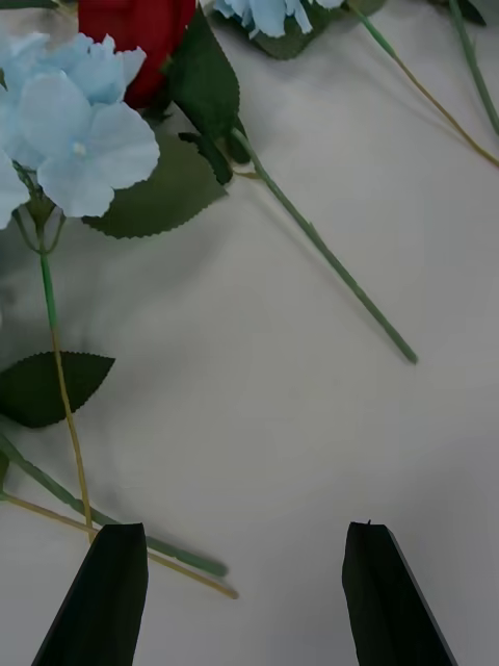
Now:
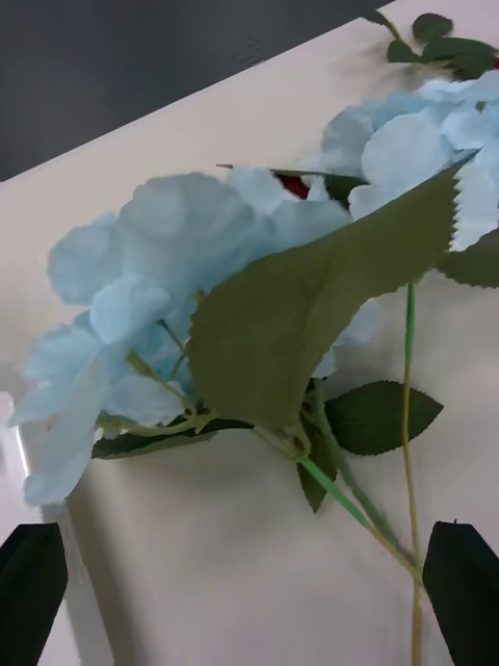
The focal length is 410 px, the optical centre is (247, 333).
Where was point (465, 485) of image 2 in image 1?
[140, 424]
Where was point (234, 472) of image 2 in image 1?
out of view
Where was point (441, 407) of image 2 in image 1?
[112, 361]
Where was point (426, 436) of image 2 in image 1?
[102, 391]
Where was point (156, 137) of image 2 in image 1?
out of view
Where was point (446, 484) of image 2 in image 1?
[124, 428]
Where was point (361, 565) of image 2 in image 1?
[57, 525]
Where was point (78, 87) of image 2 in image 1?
out of view
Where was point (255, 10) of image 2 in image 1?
out of view
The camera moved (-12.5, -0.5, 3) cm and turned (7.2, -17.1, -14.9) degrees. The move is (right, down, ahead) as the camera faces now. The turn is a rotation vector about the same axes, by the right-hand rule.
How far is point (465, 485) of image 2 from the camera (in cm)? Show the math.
In image 1: (140, 424)
Lens distortion: small
Without the rotation = (140, 424) rotated by (-7.2, 17.1, 14.9) degrees = (236, 460)
Shift in x = 236 - 465 = -229 px
Pixels from centre = 236 - 247 = -11 px
Depth = (focal length · move right - pixels from centre · move ahead) / shift = (410 · (-12.5) - (-11) · 3) / (-229) = (-5125 - (-33)) / (-229) = -5092 / (-229) = 22.2 cm
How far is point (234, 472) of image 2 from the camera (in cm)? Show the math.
In image 1: out of view, so can't triangulate
Estimated depth ≈ 23.4 cm
